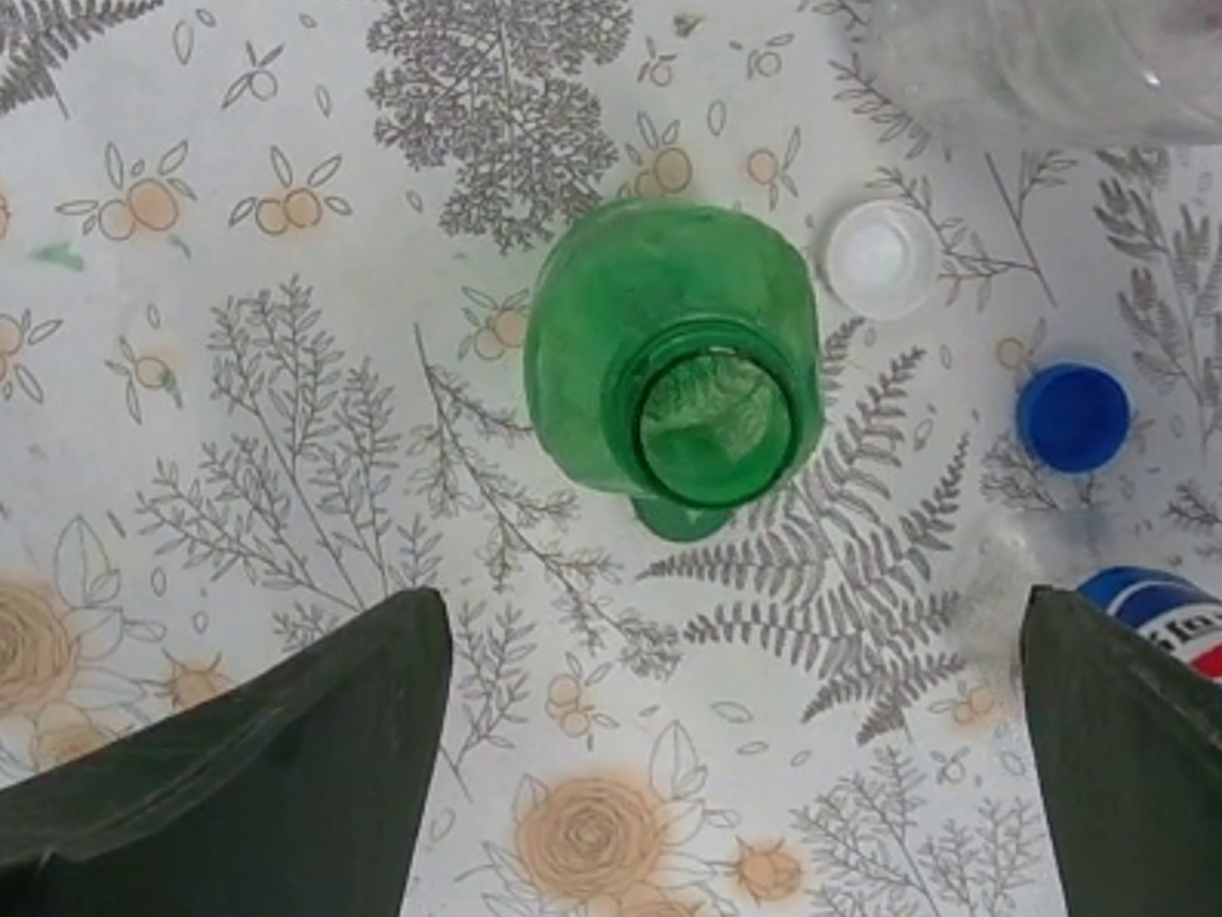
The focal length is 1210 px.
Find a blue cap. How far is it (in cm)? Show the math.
Pixel: (1075, 413)
Opposite edges: (1017, 418), (1131, 418)
Apparent size = 1131 - 1017 = 114 px
Actual size: about 3.3 cm
Depth = focal length * actual size / apparent size = 1210 * 3.3 / 114 = 35.0 cm
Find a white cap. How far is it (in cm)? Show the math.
Pixel: (878, 250)
Opposite edges: (839, 300), (924, 215)
Apparent size = sqrt((924 - 839)^2 + (300 - 215)^2) = 120 px
Actual size: about 3.3 cm
Depth = focal length * actual size / apparent size = 1210 * 3.3 / 120 = 33.3 cm
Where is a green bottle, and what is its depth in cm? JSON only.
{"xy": [672, 333], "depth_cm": 18.2}
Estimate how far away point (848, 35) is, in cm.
32.0
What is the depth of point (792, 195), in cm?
32.7
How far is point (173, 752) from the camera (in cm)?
9.1
